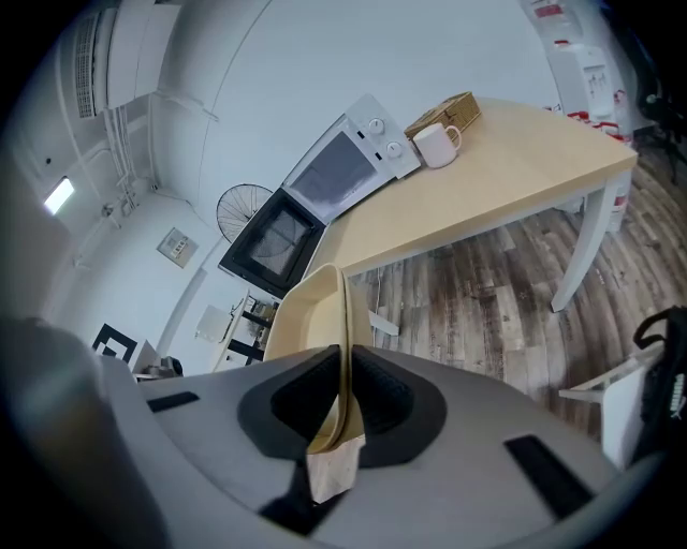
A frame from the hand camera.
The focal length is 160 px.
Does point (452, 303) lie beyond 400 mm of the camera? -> yep
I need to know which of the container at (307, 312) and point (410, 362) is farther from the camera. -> It would be the container at (307, 312).
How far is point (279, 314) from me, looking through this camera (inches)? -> Point (279, 314) sits about 7.8 in away.
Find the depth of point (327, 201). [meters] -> Approximately 0.610 m.
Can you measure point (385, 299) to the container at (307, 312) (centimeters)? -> ~114.4 cm
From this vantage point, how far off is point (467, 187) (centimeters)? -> 26.1 cm from the camera.
